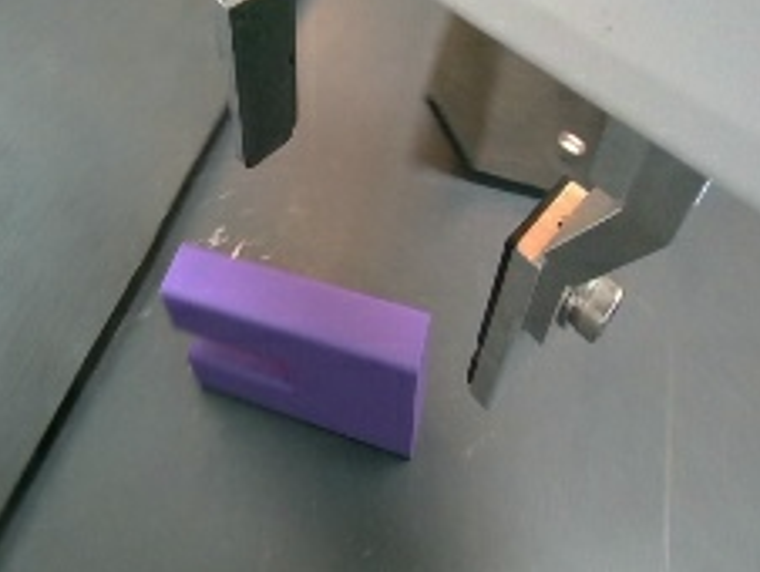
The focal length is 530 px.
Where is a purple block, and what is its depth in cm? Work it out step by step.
Pixel: (331, 358)
Endpoints: (167, 302), (423, 387)
Span in pixels = √((423 − 167)² + (387 − 302)²) = 270 px
Actual span ≈ 9.8 cm
Depth = focal length × actual span ÷ span in pixels = 530 × 9.8 ÷ 270 = 19.2 cm
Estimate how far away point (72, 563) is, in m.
0.211
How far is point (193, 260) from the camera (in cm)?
20.4
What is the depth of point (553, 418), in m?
0.221
